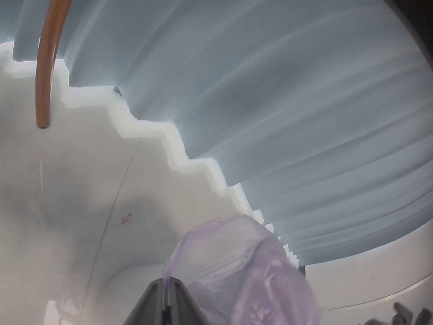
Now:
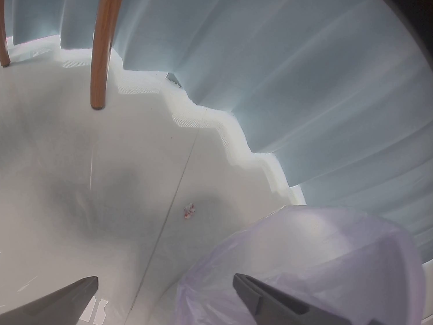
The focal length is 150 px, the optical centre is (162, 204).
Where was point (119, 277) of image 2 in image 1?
[70, 276]
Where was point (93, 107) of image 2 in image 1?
[39, 126]
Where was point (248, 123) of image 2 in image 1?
[187, 132]
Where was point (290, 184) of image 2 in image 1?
[229, 185]
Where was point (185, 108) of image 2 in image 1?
[128, 120]
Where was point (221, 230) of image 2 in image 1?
[158, 230]
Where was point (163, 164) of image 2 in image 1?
[104, 176]
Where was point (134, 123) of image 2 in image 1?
[78, 137]
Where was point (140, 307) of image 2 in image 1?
[91, 300]
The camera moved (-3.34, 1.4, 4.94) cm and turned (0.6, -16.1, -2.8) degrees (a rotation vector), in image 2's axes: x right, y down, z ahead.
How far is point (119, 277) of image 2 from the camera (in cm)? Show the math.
Same point in image 1: (70, 276)
Lens distortion: too large to triangulate
Estimated depth ≈ 18.7 cm
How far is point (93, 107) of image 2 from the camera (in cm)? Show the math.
Same point in image 1: (39, 126)
Lens distortion: too large to triangulate
Estimated depth ≈ 23.8 cm
